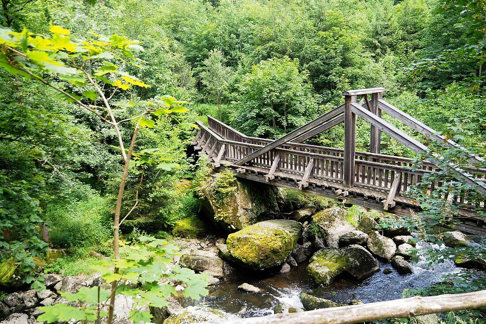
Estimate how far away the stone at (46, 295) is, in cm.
705.9
